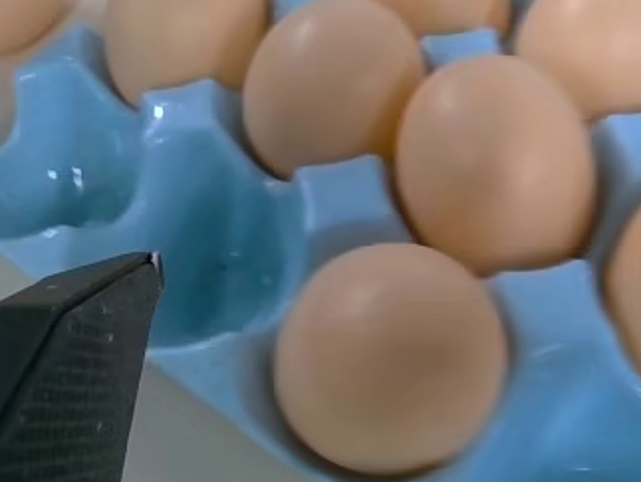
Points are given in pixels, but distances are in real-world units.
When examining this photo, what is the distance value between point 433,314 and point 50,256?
7.7 centimetres

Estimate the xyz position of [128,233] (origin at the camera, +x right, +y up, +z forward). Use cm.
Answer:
(-4.0, 0.2, 16.7)

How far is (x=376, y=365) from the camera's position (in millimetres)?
124

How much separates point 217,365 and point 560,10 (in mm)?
106

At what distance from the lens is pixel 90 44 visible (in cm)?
19.3

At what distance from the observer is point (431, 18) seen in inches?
7.02

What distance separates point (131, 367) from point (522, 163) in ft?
0.262

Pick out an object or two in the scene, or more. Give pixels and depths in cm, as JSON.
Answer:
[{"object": "cups", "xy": [223, 262], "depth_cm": 17.6}, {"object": "egg", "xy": [387, 356], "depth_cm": 12.4}]

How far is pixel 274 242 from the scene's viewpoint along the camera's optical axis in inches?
6.59

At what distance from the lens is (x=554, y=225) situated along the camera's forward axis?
0.464ft

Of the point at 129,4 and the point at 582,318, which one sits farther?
the point at 129,4

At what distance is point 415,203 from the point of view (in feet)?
0.484

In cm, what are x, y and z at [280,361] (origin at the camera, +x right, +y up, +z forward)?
(-0.6, -2.0, 13.4)

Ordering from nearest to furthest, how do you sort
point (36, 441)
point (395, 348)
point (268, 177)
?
point (36, 441), point (395, 348), point (268, 177)

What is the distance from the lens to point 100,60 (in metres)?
0.193

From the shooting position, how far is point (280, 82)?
0.160m

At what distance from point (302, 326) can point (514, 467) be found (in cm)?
4.3

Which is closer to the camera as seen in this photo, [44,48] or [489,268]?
[489,268]
